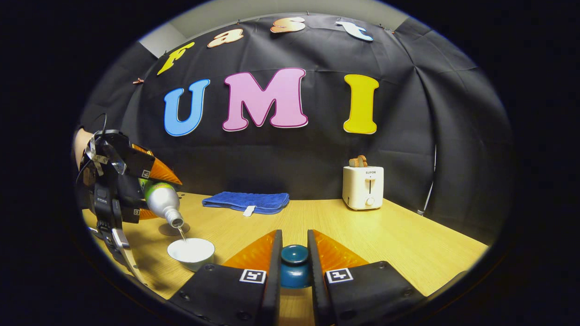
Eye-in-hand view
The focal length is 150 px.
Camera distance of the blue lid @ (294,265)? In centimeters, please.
It's roughly 9.0cm from the lens.
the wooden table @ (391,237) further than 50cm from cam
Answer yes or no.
No.
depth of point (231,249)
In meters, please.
Somewhere near 0.246m.
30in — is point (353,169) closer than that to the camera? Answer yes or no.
Yes.
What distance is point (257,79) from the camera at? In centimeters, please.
About 57.0cm from the camera.
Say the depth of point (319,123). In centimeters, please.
The depth is 60.9cm.
